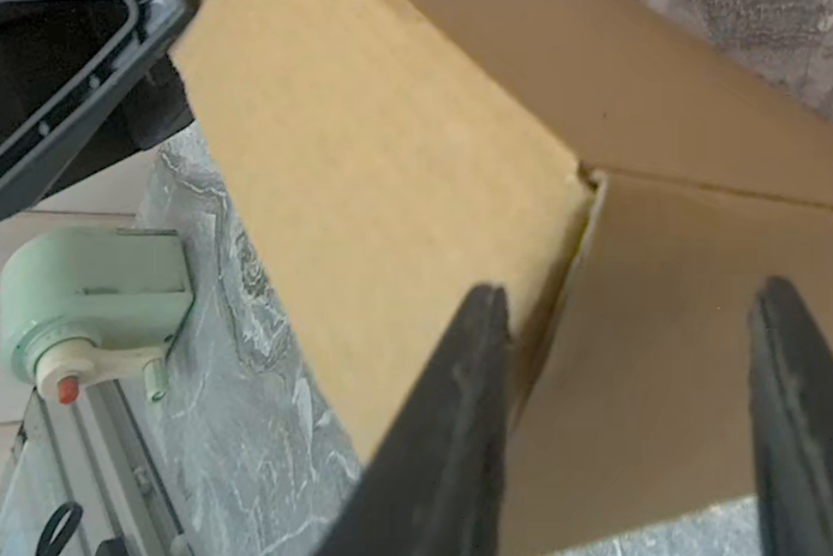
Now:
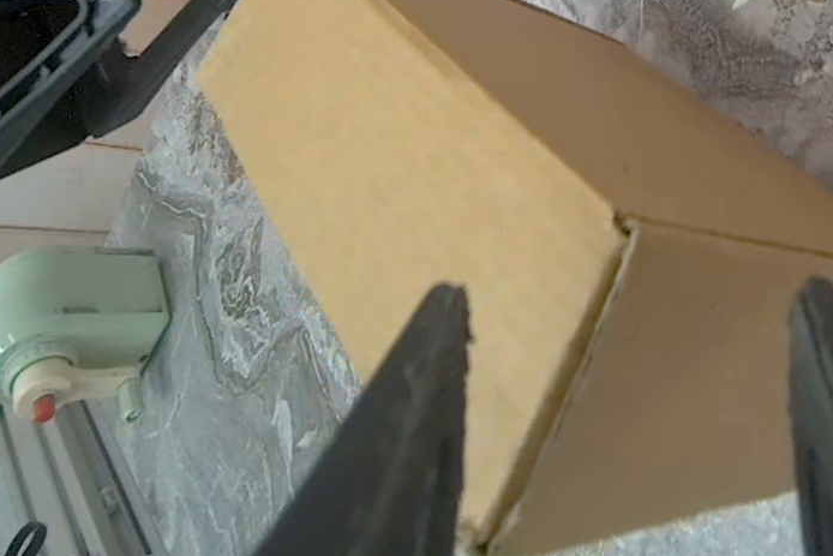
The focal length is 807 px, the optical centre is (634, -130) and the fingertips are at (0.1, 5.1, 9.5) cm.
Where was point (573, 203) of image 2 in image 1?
[533, 154]
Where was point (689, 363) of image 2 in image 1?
[686, 324]
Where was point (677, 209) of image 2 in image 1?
[662, 161]
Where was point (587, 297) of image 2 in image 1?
[550, 260]
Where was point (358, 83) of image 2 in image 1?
[312, 22]
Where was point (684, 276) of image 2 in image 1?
[666, 235]
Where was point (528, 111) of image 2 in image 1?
[491, 55]
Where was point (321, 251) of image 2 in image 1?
[272, 219]
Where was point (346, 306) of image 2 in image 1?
[294, 276]
